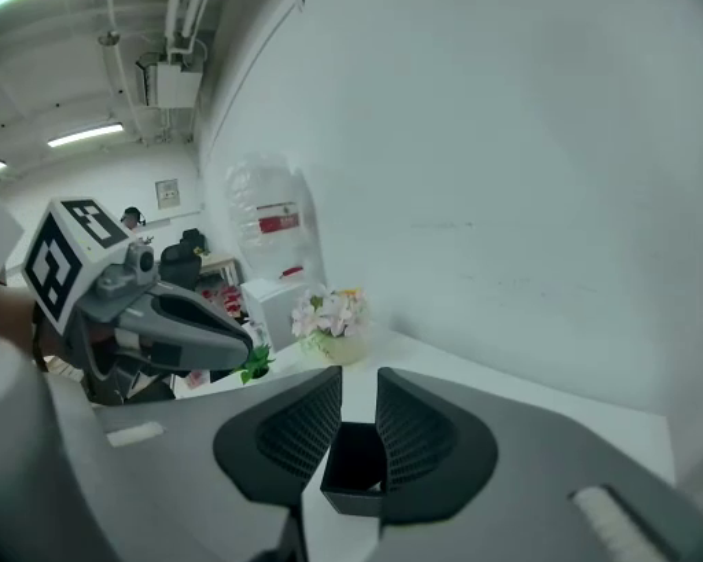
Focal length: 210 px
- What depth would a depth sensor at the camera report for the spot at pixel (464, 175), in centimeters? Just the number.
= 35.5
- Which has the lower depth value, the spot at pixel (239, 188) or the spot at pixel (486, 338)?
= spot at pixel (486, 338)
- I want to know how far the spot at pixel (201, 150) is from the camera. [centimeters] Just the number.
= 270.7
